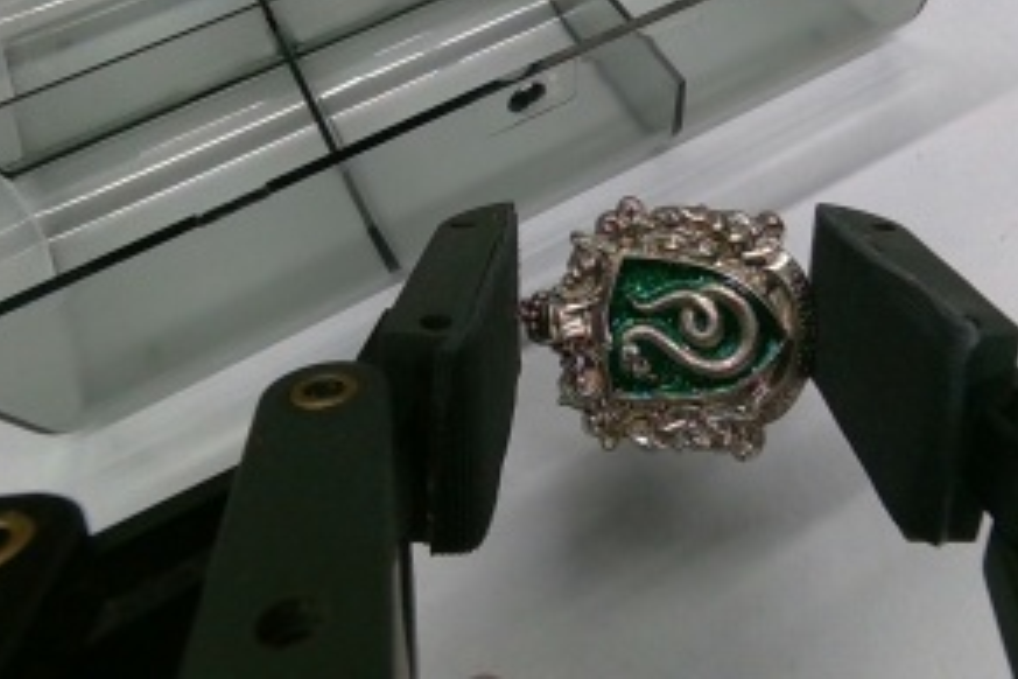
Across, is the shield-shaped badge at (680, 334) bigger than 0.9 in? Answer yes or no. yes
